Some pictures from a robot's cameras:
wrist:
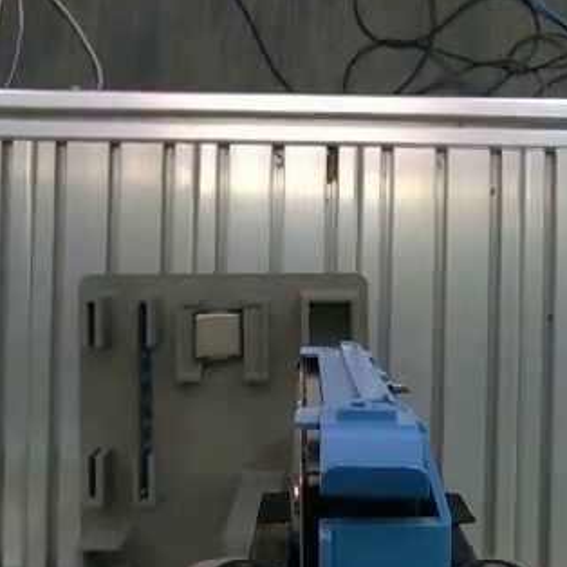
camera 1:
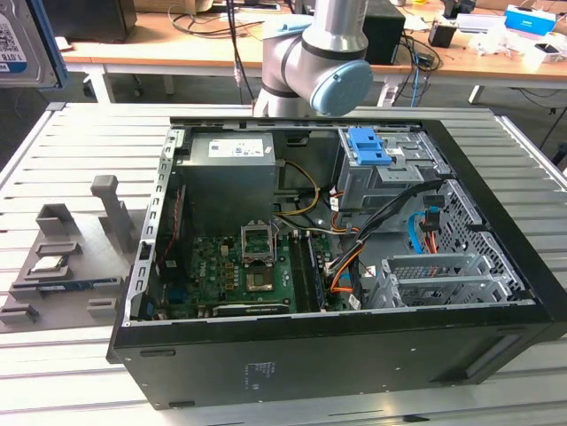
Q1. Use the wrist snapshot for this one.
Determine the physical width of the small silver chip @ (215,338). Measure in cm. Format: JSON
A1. {"estimate_cm": 3.3}

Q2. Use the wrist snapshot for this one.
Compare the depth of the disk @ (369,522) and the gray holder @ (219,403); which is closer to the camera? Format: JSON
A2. {"estimate": "disk"}

